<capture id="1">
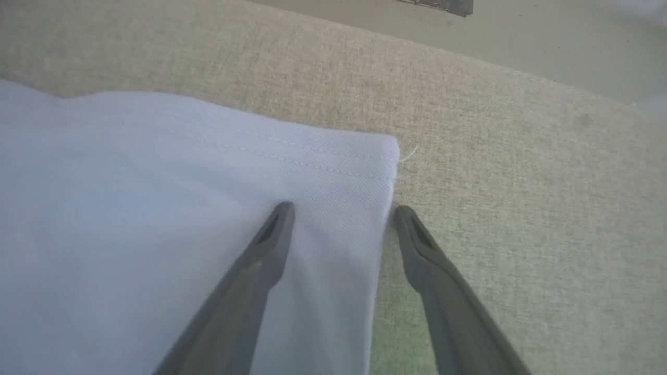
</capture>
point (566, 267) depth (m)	0.117
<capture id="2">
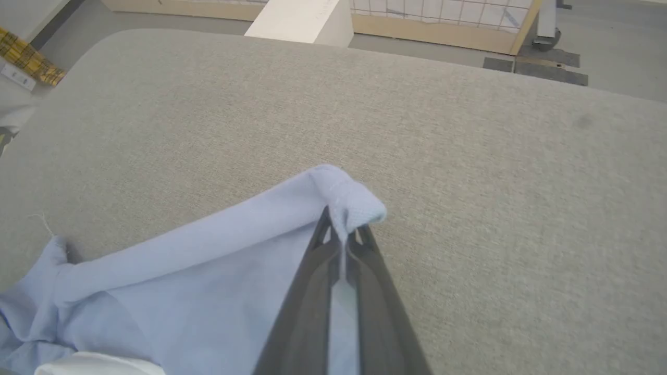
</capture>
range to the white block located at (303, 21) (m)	0.676
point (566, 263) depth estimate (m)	0.170
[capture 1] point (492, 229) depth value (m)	0.111
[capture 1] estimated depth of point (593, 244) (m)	0.120
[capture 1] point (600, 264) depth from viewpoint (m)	0.119
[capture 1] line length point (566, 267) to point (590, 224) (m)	0.027
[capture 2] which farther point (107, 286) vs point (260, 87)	point (260, 87)
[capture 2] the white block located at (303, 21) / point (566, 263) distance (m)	0.746
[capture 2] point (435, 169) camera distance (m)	0.213
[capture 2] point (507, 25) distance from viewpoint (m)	0.603
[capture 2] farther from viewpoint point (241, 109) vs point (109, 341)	point (241, 109)
